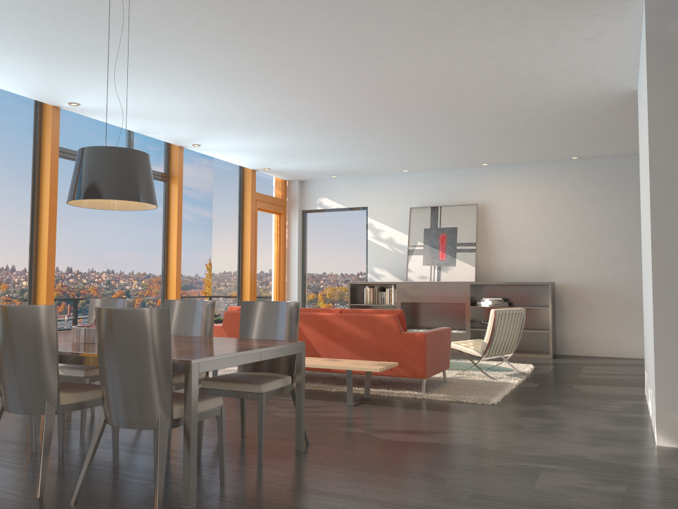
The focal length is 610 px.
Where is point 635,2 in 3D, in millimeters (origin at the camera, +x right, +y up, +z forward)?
(2161, 1835, 4433)

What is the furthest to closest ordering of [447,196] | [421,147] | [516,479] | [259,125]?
[447,196] → [421,147] → [259,125] → [516,479]

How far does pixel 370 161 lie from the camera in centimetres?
1012

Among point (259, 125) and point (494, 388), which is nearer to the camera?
point (494, 388)

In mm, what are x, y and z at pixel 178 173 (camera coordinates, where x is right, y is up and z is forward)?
(-2375, 1195, 9007)

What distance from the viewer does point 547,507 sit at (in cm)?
299

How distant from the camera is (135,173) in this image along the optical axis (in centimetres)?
388

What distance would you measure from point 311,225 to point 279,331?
774 centimetres

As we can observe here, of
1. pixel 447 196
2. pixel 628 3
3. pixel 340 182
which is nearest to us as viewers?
pixel 628 3

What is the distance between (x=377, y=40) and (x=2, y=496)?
13.7 feet

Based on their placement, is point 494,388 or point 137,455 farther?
point 494,388

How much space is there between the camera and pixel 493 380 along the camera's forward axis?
6841mm

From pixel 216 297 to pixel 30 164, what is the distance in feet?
12.8

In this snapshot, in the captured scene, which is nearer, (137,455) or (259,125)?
(137,455)

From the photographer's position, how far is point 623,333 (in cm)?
947

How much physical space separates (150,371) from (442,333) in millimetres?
4012

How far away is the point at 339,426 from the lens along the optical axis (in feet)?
15.4

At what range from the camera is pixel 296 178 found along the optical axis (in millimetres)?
11686

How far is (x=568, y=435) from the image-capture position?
4.43 m

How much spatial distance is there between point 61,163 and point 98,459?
468 centimetres

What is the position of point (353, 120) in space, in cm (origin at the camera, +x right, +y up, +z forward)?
(18, 167, 758)

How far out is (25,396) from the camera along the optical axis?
323cm

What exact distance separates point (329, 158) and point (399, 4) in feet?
17.8
